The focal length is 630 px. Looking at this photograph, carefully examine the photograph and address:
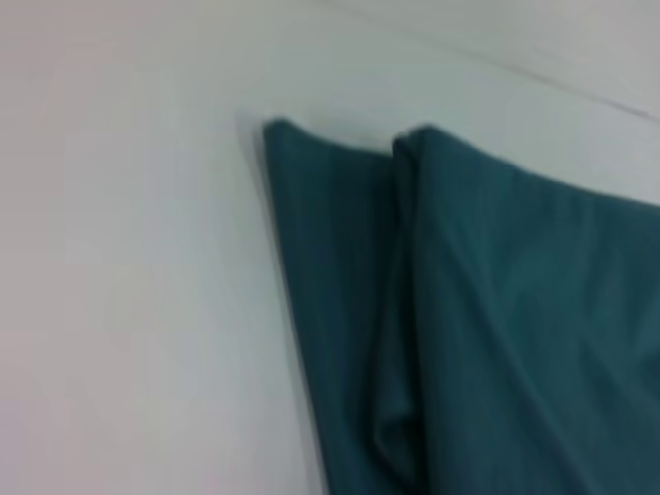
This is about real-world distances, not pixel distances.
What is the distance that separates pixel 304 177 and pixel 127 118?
0.077 meters

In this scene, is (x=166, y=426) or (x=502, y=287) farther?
(x=502, y=287)

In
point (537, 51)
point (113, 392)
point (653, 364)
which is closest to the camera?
point (113, 392)

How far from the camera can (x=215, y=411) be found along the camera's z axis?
0.698ft

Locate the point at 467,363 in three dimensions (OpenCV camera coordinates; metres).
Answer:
(0.053, 0.045, 0.247)

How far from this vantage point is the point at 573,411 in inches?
10.51

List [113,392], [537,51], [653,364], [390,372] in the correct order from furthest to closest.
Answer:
[537,51]
[653,364]
[390,372]
[113,392]

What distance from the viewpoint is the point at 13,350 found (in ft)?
0.623

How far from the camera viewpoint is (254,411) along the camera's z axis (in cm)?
22.0

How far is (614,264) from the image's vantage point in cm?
35.6

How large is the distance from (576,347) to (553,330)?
0.047 feet

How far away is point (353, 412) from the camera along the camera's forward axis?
23.4 centimetres

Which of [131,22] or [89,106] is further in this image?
[131,22]

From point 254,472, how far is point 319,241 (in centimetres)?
9.8

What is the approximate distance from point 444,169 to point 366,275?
0.197ft

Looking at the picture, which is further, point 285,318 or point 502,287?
point 502,287

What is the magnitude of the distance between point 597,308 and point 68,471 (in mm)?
256

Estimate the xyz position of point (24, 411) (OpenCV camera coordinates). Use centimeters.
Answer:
(-8.8, 4.7, 18.4)

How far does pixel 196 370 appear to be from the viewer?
0.709ft

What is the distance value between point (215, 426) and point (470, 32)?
324mm

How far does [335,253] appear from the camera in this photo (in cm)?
26.8

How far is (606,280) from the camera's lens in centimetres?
34.6

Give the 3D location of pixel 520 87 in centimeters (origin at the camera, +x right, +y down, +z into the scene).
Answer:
(12.6, -10.6, 42.5)
